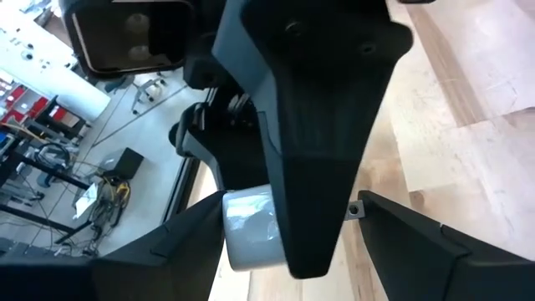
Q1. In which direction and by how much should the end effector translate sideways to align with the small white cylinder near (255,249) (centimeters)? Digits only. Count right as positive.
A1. -1.5

